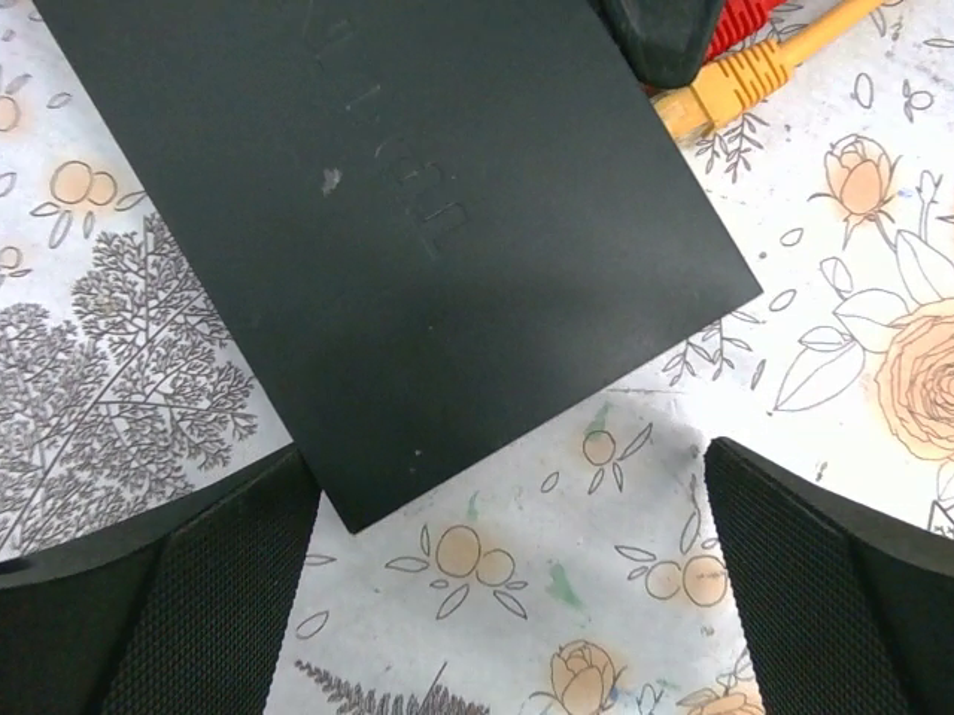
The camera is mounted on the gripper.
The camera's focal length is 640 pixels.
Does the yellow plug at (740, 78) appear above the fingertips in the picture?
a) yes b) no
a

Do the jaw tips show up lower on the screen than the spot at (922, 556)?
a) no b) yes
a

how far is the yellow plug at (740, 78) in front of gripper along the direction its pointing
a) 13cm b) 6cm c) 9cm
b

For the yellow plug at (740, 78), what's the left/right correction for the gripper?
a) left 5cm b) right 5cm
b

